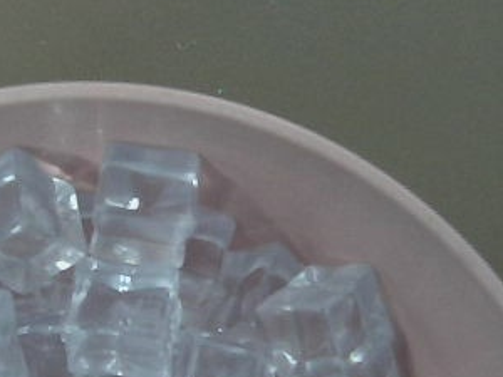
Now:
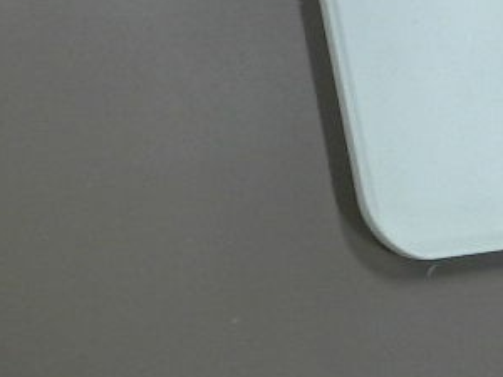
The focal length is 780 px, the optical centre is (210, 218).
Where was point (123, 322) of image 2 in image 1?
out of view
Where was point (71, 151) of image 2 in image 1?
out of view
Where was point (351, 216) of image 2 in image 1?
out of view
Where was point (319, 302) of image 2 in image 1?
out of view
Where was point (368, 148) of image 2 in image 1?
out of view
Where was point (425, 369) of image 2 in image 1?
out of view
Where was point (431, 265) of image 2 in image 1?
out of view
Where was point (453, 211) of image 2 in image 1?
out of view
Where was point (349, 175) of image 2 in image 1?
out of view
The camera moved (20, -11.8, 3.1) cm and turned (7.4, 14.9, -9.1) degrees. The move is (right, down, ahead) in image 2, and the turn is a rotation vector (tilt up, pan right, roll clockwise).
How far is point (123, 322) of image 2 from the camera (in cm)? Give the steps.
Same point in image 1: out of view, so can't triangulate
Estimated depth ≈ 33.0 cm
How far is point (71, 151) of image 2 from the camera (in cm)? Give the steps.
Same point in image 1: out of view, so can't triangulate
Estimated depth ≈ 33.9 cm
